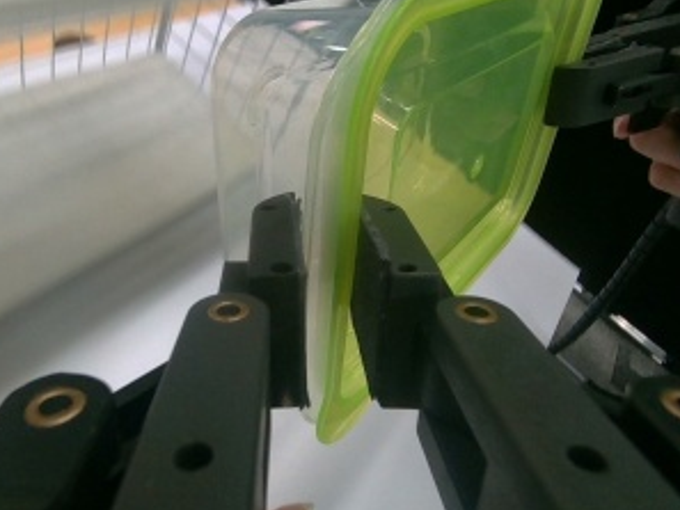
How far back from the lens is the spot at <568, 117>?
Approximately 19.9 centimeters.
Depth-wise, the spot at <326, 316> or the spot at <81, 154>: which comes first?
The spot at <326, 316> is in front.
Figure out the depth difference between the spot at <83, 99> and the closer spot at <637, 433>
About 33.3 centimeters.
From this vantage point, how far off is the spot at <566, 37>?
I'd estimate 19.5 centimeters.
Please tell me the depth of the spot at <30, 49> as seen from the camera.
About 39.7 centimeters from the camera.
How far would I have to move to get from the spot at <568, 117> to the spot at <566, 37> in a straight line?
Looks like 3.0 centimeters.
